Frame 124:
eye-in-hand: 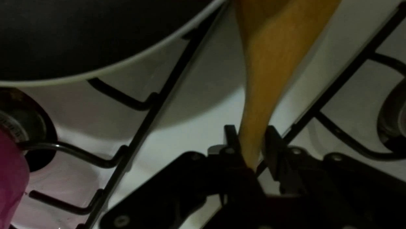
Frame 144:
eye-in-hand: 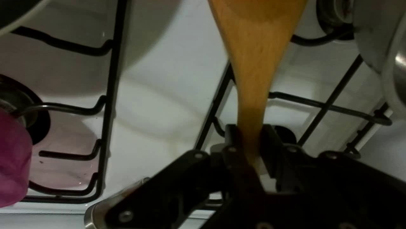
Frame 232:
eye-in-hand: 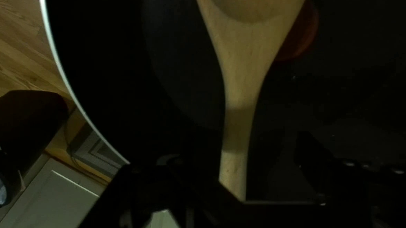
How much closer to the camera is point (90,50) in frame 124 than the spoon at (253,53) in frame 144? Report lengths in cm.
3.0 centimetres.

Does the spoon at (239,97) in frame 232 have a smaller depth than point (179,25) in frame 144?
Yes.

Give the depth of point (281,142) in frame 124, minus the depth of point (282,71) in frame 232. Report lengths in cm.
-5.1 centimetres.

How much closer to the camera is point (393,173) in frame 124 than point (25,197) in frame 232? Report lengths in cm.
98.8 centimetres.

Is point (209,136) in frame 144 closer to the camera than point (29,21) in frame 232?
Yes.

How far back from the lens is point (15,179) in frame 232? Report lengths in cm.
88.7 centimetres.

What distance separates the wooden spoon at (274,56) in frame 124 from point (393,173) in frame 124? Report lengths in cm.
20.5 centimetres.

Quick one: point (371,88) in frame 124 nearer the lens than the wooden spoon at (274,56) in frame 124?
No.

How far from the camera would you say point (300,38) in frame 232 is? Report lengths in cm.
17.4 centimetres.

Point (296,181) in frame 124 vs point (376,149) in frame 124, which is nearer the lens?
Point (296,181) in frame 124.

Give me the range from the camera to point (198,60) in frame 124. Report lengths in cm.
17.9 centimetres.

